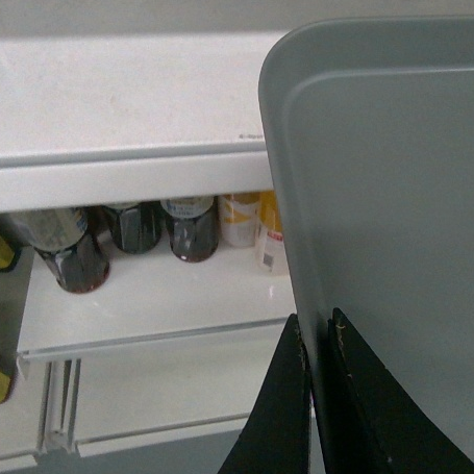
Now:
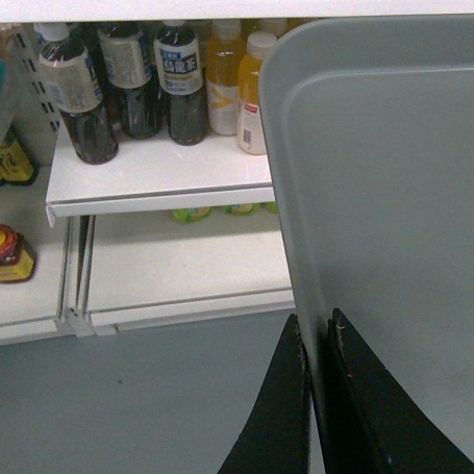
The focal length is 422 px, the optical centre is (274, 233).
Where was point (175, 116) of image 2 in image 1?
[179, 235]
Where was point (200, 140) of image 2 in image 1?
[210, 254]
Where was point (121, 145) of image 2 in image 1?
[113, 264]
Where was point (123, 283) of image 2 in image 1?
[117, 402]
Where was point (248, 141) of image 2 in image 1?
[269, 264]
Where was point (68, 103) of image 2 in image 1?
[42, 242]
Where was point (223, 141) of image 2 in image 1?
[238, 255]
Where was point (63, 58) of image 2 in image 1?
hidden
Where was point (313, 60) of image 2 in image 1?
moved
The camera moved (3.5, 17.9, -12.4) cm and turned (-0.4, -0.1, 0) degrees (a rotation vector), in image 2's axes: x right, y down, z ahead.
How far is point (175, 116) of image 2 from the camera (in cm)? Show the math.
Match in image 1: (179, 235)
Lens distortion: small
With the camera's turn undone = (179, 235) rotated by (0.4, 0.1, 0) degrees = (180, 232)
Shift in y = 232 − 116 = 116 px
Pixels from centre = 232 − 233 = -1 px
Depth = (focal length × move down − pixels from centre × move ahead) / shift = (422 × 17.9 − (-1) × (-12.4)) / 116 = (7553.8 − 12.4) / 116 = 7541.4 / 116 = 65.0 cm
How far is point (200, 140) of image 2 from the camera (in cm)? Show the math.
Match in image 1: (210, 254)
Lens distortion: small
With the camera's turn undone = (210, 254) rotated by (0.4, 0.1, 0) degrees = (211, 251)
Shift in y = 251 − 140 = 111 px
Pixels from centre = 251 − 233 = 18 px
Depth = (focal length × move down − pixels from centre × move ahead) / shift = (422 × 17.9 − 18 × (-12.4)) / 111 = (7553.8 − (-223.2)) / 111 = 7777 / 111 = 70.1 cm
